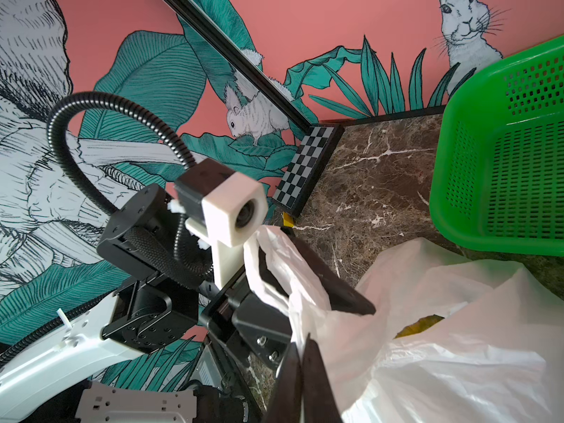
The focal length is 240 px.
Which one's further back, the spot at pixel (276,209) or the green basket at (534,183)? Looks like the spot at pixel (276,209).
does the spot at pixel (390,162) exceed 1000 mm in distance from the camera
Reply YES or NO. NO
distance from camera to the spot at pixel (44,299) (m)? Looks like 0.586 m.
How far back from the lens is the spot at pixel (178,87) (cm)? Roughly 66.4 cm from the viewpoint.
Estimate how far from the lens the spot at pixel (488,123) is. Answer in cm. It's 37.1 cm away.
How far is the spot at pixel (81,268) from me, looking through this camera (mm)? About 611 mm from the camera.
